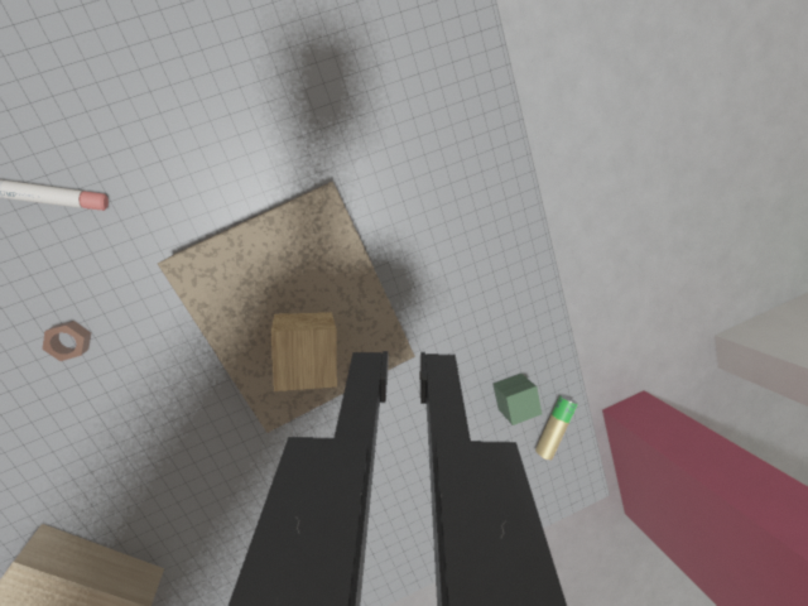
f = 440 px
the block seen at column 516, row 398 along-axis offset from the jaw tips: 11.7cm
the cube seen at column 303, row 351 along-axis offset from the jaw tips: 5.6cm
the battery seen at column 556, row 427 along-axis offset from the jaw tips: 13.2cm
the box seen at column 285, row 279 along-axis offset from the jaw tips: 9.1cm
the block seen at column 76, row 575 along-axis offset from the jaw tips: 3.2cm
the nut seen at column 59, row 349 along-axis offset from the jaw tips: 7.8cm
